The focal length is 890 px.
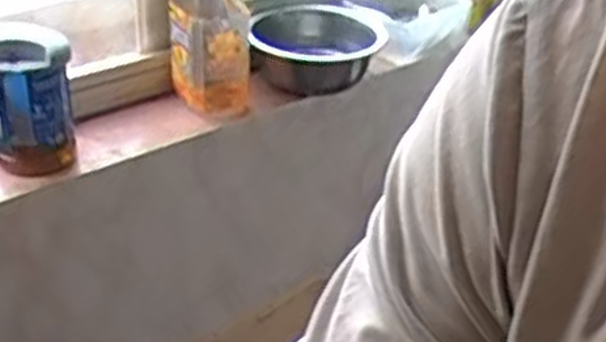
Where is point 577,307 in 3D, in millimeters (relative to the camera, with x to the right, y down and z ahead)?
(87, 43, 278)

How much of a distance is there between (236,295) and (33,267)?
0.31 m

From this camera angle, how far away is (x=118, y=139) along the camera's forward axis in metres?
1.03

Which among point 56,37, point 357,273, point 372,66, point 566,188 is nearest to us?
point 566,188

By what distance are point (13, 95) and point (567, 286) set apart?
0.73 meters

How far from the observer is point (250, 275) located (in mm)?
1192

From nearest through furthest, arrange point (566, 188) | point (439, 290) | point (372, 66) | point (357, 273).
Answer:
point (566, 188)
point (439, 290)
point (357, 273)
point (372, 66)

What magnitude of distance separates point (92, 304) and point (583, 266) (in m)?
0.84

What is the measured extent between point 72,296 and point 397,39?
0.53m

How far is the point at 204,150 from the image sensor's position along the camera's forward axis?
1067 mm

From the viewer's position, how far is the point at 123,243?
3.401ft

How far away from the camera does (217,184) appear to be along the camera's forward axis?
3.623ft

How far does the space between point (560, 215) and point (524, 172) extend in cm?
1.8

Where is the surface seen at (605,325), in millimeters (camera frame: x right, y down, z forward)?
(94, 48, 273)

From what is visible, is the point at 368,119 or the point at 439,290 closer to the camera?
the point at 439,290

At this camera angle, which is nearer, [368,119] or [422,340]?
[422,340]

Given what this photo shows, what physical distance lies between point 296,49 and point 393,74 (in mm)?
170

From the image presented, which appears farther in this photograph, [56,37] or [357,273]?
[56,37]

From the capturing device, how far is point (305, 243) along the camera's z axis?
1235 mm

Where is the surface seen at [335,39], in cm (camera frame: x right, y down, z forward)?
(4.2, -17.0, 115.8)

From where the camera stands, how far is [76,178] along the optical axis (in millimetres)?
959

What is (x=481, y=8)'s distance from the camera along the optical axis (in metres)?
1.27

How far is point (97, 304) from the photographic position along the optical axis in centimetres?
104.4
